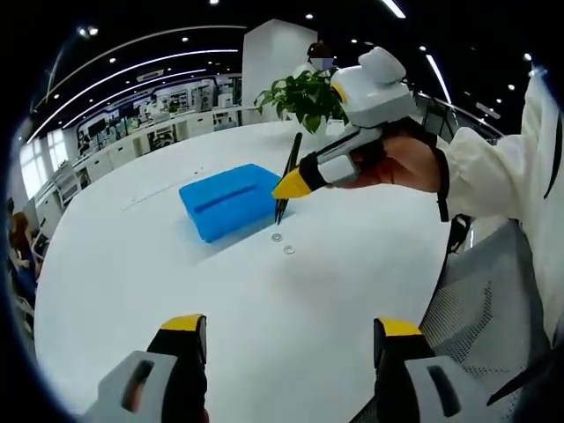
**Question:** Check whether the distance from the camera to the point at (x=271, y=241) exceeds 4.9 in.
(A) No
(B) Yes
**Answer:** (B)

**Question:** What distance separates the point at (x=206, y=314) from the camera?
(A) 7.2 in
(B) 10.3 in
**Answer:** (A)

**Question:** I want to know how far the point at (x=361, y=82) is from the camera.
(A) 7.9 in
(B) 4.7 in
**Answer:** (B)

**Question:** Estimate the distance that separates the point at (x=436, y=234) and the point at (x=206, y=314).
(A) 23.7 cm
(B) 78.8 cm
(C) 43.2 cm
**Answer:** (C)

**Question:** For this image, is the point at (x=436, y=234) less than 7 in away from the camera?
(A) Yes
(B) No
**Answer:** (B)

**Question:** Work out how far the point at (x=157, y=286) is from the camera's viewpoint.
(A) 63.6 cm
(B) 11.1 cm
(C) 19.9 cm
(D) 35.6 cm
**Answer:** (C)

